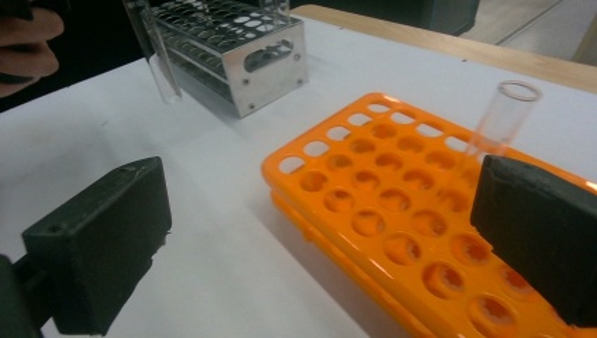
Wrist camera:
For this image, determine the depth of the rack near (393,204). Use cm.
17.5

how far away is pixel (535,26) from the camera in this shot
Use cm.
191.2

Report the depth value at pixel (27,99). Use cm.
45.7

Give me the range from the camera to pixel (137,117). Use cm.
36.4

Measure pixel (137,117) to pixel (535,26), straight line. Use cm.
243.8

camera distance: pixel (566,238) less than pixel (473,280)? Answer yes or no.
yes

